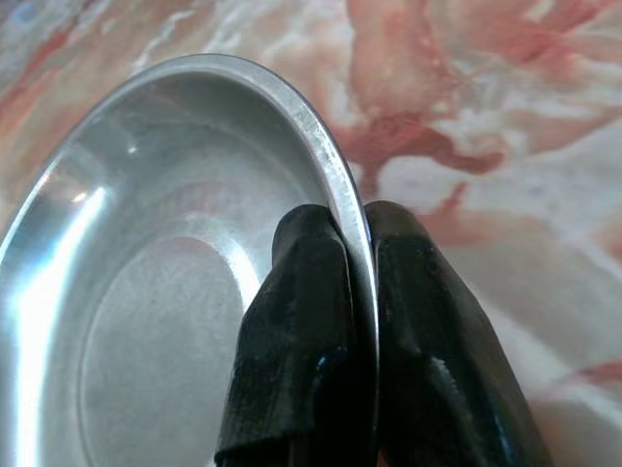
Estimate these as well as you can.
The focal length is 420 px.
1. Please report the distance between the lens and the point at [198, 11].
Approx. 286 mm.
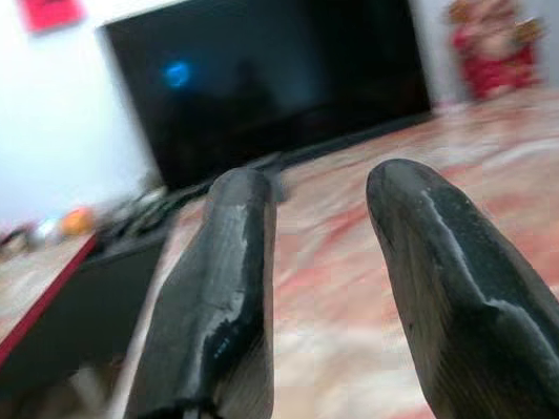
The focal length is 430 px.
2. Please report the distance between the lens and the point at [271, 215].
Approx. 84 mm.
